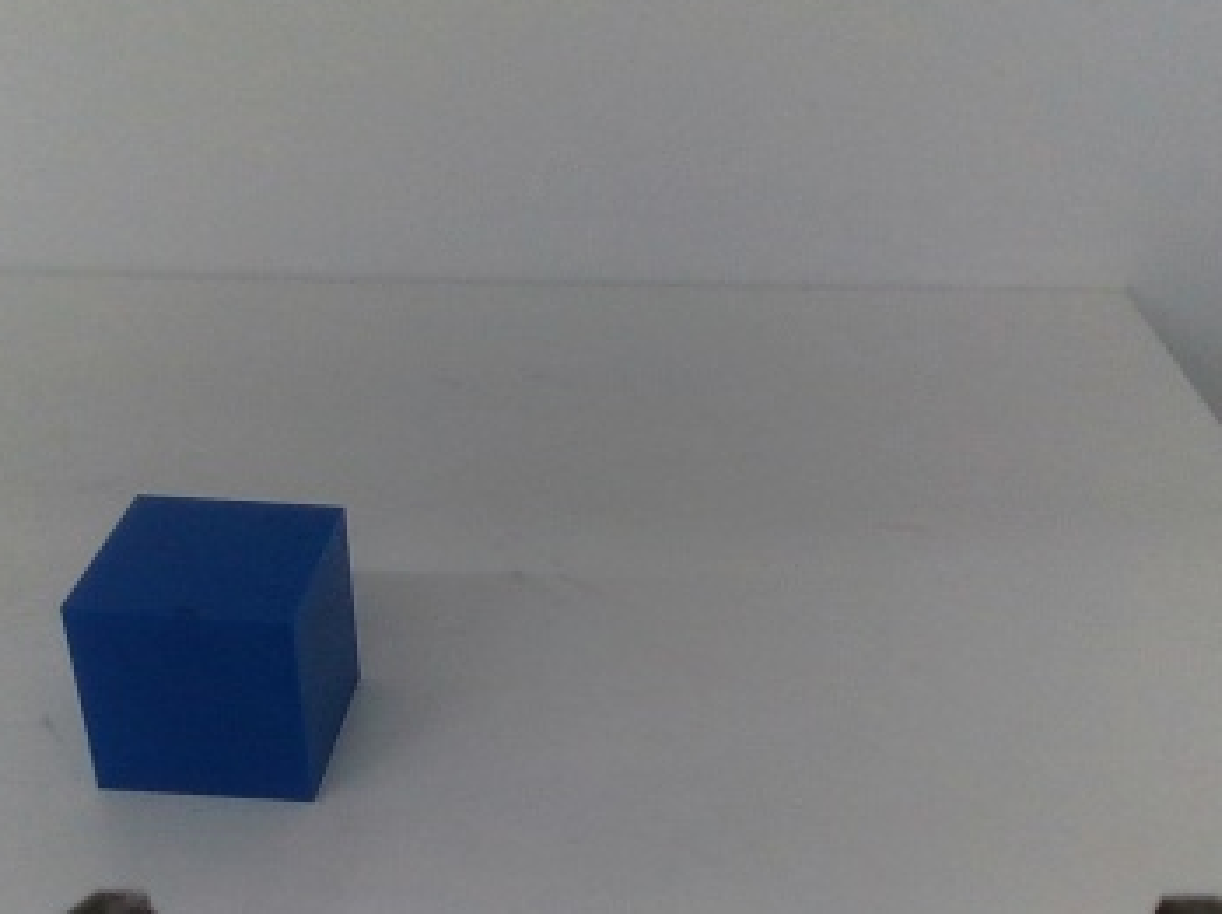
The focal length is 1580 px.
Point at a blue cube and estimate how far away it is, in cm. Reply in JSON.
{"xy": [208, 607], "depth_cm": 33.8}
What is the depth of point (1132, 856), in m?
0.349
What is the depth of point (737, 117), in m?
0.605
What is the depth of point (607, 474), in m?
0.500
